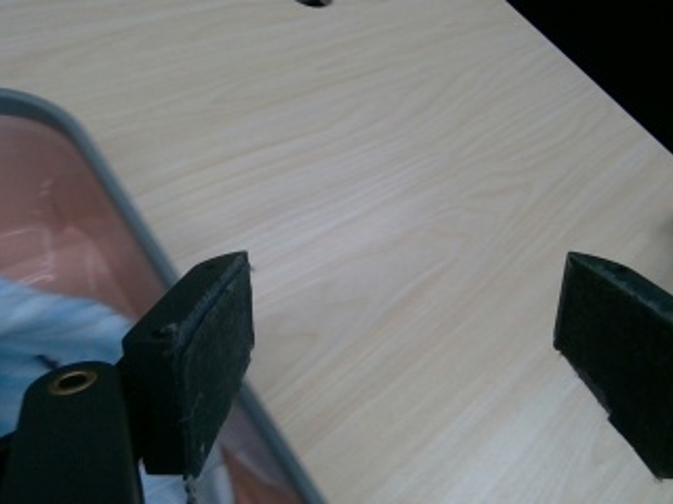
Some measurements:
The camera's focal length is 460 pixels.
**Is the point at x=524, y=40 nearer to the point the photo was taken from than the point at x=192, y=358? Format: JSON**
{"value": false}

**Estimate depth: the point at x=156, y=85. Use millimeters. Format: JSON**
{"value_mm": 337}

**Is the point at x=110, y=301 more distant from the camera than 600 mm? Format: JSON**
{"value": false}

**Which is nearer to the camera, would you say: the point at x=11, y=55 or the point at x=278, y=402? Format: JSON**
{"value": "point at x=278, y=402"}

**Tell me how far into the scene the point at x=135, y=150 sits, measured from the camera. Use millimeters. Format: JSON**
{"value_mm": 306}

